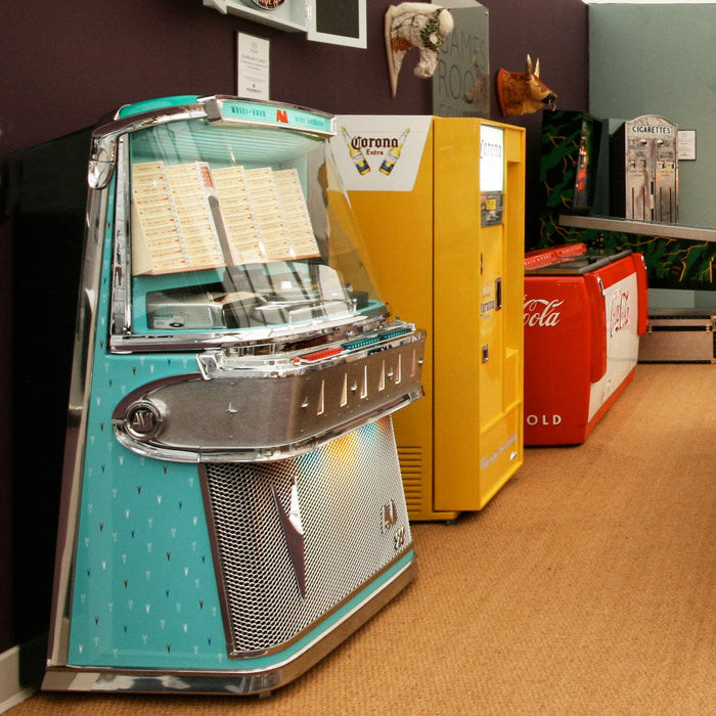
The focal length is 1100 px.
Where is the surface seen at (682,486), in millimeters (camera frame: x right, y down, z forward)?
(1347, 533, 4555)

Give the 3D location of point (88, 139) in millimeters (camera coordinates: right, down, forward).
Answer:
(-620, -502, 2525)

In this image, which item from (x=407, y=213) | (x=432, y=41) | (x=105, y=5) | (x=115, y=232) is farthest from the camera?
(x=432, y=41)

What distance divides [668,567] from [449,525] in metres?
0.83

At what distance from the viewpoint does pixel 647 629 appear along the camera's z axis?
3031 millimetres

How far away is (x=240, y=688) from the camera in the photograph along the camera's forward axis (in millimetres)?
2561

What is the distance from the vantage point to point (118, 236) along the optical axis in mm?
2500

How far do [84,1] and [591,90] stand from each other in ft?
22.8

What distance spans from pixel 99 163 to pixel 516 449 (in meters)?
2.68

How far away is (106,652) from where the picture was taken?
8.53ft

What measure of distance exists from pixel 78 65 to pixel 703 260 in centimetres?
575

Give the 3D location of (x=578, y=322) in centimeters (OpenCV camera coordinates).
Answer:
(104, -17, 516)

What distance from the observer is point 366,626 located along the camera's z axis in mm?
3068

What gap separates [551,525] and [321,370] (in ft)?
5.81

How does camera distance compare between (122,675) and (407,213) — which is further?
(407,213)

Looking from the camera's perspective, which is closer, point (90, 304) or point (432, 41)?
point (90, 304)

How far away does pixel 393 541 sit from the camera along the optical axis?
3225mm

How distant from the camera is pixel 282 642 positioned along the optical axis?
261cm

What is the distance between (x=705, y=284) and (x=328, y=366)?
571 centimetres

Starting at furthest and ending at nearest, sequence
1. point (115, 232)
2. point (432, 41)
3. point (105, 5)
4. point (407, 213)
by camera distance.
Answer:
point (432, 41)
point (407, 213)
point (105, 5)
point (115, 232)

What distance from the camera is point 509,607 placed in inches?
127

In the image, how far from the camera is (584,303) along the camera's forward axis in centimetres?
516

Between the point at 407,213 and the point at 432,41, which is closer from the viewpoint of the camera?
the point at 407,213
